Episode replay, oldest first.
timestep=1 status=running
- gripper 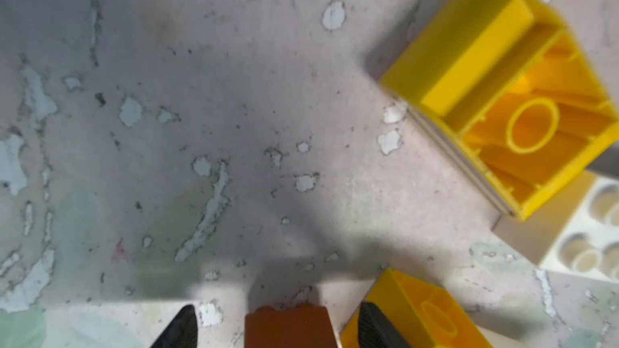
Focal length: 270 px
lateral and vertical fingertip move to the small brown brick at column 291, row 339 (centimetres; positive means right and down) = [0.5, 0.5]
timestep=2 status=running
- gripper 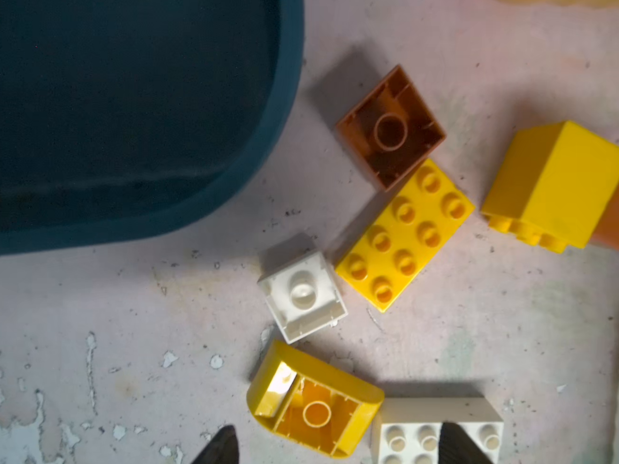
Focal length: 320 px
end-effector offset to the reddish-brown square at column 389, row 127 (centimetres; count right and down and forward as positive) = [2.2, -7.2, 7.3]
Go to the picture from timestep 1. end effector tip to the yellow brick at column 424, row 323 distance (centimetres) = 4.6
